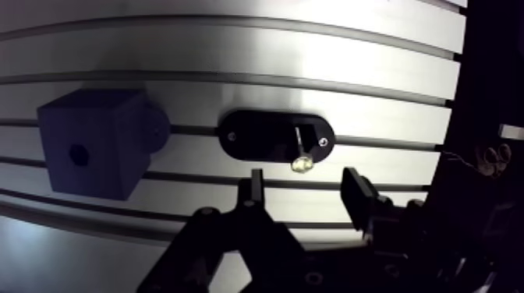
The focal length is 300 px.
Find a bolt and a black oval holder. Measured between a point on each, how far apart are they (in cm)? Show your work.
Bolt: pixel (323, 142), depth: about 26.3 cm
Black oval holder: pixel (263, 135), depth: about 25.6 cm
Gap across the image: about 5.4 cm
Depth gap = 26.3 - 25.6 = 0.7 cm
Distance = sqrt(gap across the image^2 + depth gap^2) = sqrt(5.4^2 + 0.7^2) = 5.4 cm
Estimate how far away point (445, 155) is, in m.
1.361
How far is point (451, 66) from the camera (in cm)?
24.3
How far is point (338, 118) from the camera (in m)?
0.265
